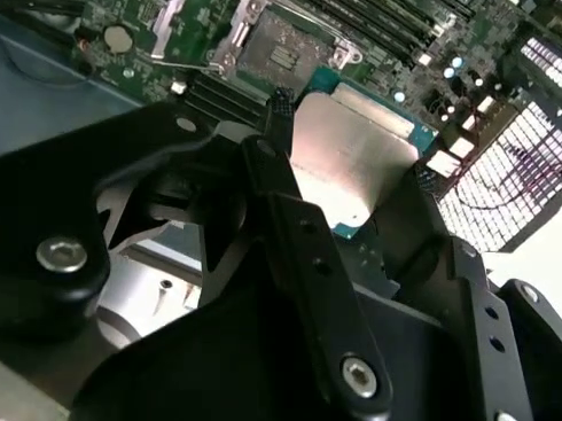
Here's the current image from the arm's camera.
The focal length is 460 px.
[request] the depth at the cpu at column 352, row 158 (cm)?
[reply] 14.7 centimeters
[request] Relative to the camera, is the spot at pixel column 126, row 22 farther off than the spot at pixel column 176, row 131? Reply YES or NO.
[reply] YES
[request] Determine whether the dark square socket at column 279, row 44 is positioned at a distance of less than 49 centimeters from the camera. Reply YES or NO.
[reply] YES
